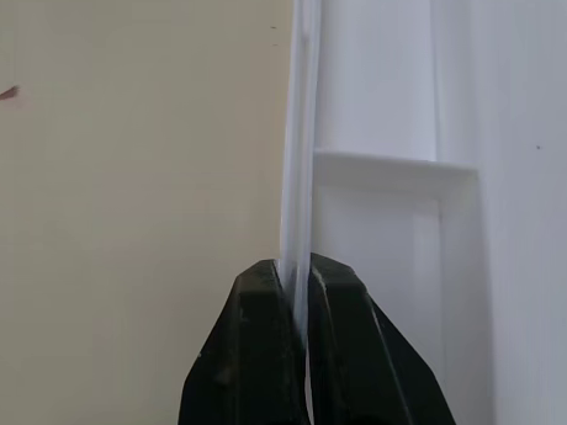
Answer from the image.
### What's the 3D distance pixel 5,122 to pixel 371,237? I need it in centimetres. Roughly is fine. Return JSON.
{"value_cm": 10}

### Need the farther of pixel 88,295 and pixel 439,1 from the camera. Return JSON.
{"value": "pixel 439,1"}

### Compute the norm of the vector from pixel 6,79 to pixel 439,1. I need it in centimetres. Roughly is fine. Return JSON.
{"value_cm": 12}

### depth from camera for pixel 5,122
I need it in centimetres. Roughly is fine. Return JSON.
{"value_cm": 12}

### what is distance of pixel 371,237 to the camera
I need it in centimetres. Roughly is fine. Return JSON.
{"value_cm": 12}

